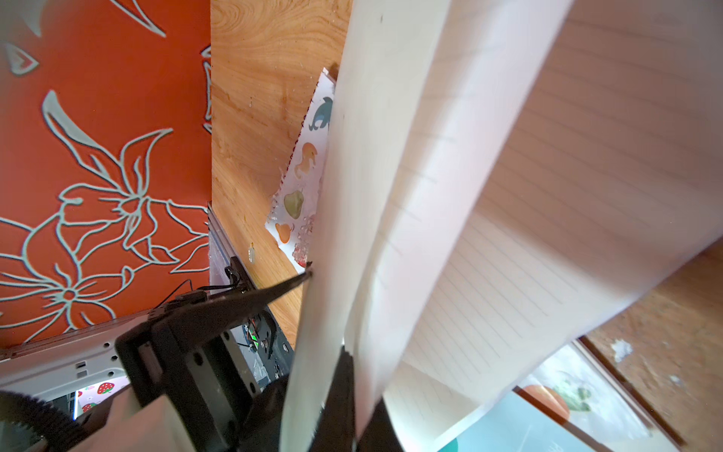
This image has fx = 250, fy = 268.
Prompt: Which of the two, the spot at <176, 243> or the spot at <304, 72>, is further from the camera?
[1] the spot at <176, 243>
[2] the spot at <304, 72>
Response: 1

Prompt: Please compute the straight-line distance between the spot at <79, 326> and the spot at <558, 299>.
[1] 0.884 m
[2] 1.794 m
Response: 1

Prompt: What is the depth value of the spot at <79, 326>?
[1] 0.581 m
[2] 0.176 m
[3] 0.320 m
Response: 1

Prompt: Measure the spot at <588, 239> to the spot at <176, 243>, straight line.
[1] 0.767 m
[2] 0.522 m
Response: 1

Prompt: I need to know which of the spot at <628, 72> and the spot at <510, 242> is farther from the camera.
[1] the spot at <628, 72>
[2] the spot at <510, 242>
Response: 2

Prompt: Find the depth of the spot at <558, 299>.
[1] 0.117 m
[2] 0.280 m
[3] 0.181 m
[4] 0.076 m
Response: 1

